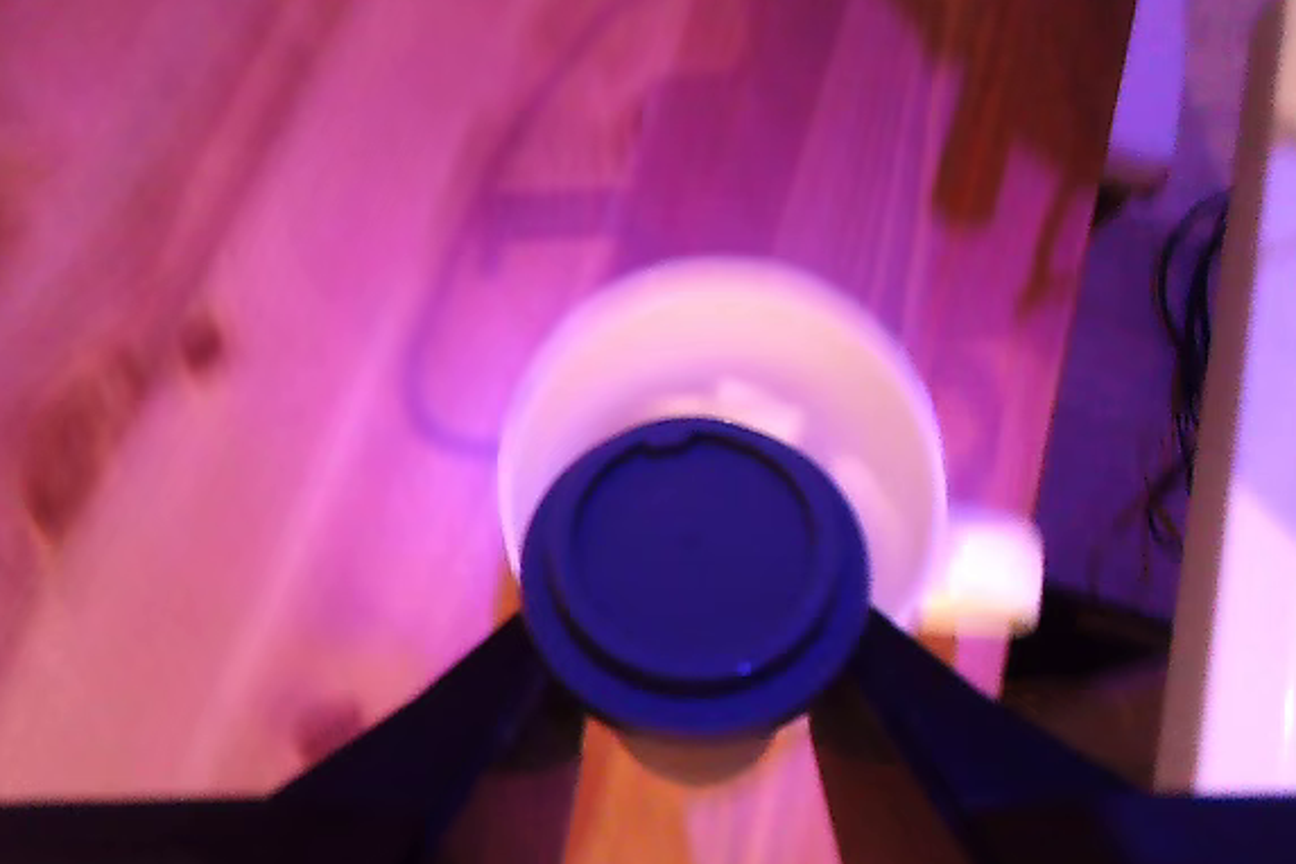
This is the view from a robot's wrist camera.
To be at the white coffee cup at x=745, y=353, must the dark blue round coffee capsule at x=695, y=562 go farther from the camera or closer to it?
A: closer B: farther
B: farther
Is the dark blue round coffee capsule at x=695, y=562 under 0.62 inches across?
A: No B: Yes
A: No
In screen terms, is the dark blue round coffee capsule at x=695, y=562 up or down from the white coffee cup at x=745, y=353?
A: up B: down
B: down
